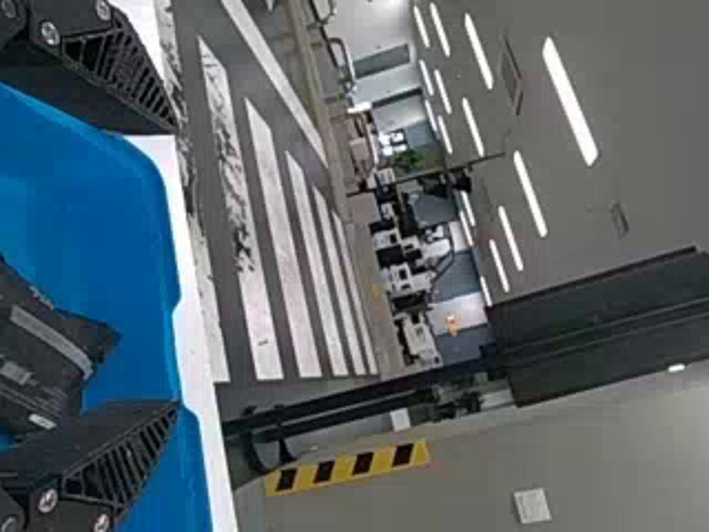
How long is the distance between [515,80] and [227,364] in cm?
497.7

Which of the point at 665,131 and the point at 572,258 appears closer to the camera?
the point at 665,131

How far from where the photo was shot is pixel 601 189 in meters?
4.36

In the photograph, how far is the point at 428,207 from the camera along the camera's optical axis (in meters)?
8.17

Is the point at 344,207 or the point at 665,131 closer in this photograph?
the point at 665,131

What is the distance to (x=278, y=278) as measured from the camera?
3.41 meters

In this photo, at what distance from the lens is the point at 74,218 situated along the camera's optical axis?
0.37 metres

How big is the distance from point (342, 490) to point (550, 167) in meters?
4.57

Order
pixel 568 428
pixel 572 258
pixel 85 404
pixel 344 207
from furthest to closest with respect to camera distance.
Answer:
1. pixel 344 207
2. pixel 572 258
3. pixel 568 428
4. pixel 85 404

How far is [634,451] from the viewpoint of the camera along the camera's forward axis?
6.587 ft

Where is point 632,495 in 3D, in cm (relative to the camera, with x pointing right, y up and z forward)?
(114.5, -94.6, 197.5)

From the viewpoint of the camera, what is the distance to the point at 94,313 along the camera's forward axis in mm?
360

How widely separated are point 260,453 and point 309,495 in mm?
303

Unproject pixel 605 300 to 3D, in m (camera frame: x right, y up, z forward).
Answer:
(0.796, -0.108, 1.521)

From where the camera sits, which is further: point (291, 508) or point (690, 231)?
point (690, 231)

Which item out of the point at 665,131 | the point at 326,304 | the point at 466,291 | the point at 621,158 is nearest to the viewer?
the point at 665,131

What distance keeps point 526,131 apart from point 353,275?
2.93 meters

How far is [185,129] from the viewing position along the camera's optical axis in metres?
2.52

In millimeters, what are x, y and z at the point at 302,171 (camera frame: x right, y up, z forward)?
(-570, 1030, 5248)

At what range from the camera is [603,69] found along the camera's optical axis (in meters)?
3.67

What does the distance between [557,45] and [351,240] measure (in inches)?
150.92

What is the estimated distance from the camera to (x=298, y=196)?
4676 millimetres

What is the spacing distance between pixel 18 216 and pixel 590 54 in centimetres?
439.3
